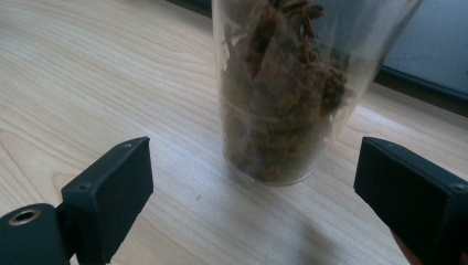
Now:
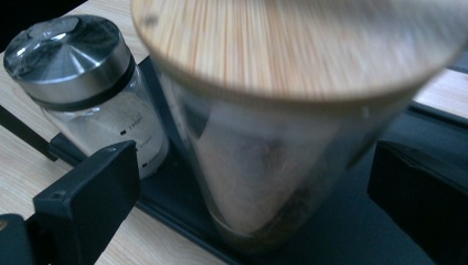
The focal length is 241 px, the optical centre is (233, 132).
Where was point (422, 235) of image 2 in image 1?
on the gripper
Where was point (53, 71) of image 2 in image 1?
out of view
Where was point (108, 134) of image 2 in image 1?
out of view
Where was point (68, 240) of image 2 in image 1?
on the gripper
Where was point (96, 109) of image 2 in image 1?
out of view
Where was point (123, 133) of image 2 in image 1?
out of view
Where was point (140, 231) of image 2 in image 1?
[196, 26]
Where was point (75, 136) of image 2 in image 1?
out of view
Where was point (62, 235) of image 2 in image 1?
on the gripper
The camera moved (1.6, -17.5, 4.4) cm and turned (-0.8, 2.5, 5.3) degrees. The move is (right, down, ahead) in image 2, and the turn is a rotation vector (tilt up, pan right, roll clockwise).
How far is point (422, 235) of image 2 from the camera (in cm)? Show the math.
Match in image 1: it moves with the camera, so can't triangulate
Depth by eye: about 7.0 cm
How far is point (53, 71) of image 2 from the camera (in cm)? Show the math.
Match in image 1: out of view, so can't triangulate
Depth by eye: about 10.9 cm
